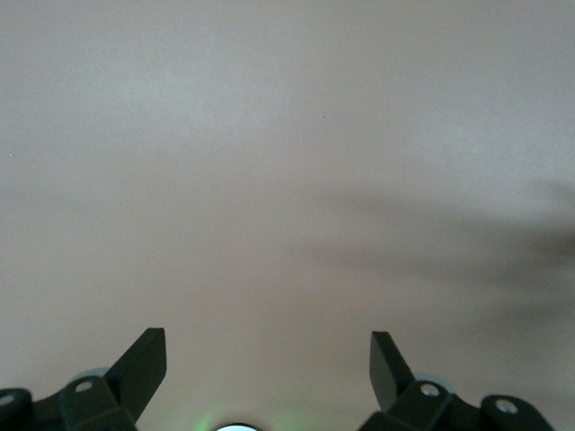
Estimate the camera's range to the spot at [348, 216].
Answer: 0.601 m
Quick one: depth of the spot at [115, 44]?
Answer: 0.551 m
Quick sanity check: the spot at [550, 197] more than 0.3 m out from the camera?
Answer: yes
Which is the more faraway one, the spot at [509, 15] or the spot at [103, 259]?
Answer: the spot at [103, 259]
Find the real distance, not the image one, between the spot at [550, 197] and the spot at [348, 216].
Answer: 0.345 m
